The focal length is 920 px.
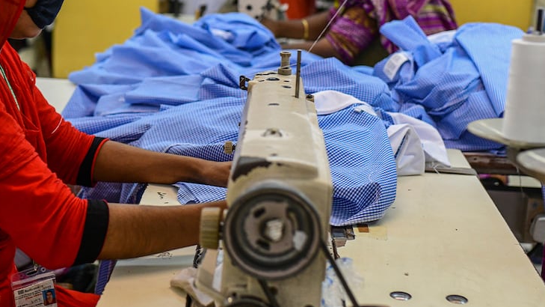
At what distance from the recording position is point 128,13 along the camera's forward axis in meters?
5.17

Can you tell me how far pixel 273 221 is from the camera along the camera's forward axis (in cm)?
113

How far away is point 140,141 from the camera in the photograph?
6.76ft

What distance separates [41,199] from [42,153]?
1.27 ft

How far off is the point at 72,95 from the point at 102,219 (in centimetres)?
127

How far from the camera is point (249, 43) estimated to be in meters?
2.92

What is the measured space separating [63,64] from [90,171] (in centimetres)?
364

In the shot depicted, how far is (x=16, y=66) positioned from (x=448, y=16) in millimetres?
2232

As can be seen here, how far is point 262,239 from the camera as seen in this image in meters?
1.13

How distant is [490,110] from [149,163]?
94 centimetres

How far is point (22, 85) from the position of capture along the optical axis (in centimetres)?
169

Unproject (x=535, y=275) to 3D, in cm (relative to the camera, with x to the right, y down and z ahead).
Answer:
(41, 19, 152)

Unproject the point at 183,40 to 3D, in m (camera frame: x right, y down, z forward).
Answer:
(-0.27, -0.35, 2.80)

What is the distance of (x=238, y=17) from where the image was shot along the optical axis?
10.1 ft

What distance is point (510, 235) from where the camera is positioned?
5.51 ft

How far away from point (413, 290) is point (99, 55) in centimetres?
170

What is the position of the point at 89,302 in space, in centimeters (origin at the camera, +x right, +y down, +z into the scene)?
(-36, 29, 177)

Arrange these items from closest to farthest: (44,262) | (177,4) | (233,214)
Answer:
(233,214), (44,262), (177,4)

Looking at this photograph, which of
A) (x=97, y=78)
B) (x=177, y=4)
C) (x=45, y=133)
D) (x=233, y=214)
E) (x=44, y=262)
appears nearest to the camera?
(x=233, y=214)

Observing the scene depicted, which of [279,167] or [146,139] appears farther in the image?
[146,139]

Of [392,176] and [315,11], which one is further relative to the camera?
[315,11]

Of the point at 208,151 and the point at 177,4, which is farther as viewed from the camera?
the point at 177,4

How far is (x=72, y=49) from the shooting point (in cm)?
526
